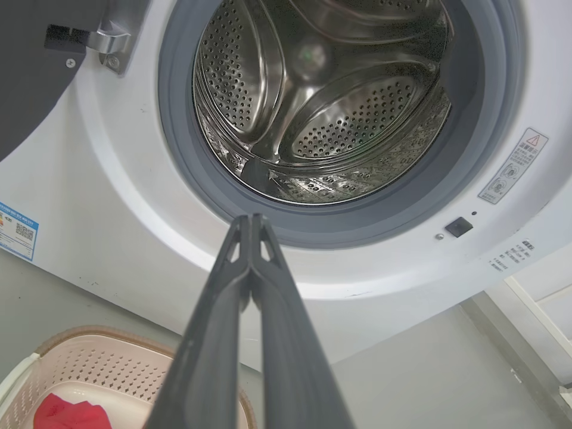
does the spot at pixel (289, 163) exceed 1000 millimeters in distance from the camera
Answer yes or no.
no
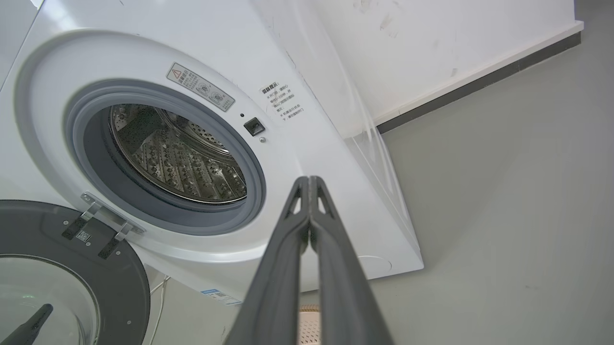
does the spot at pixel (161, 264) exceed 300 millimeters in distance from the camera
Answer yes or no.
yes
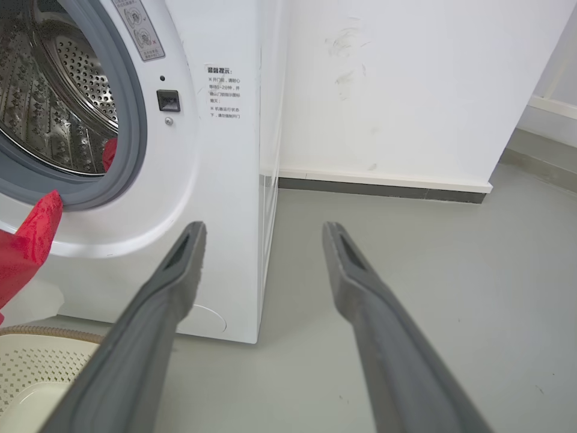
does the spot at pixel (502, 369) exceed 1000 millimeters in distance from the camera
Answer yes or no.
no
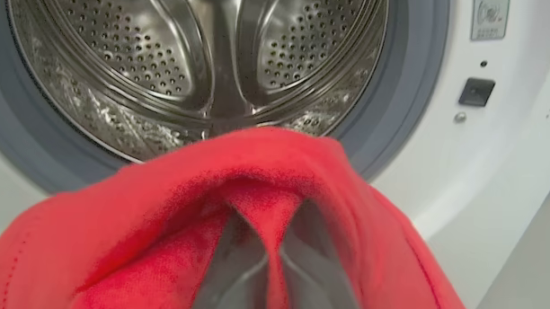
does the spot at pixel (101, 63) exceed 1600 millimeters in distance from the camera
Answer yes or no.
no
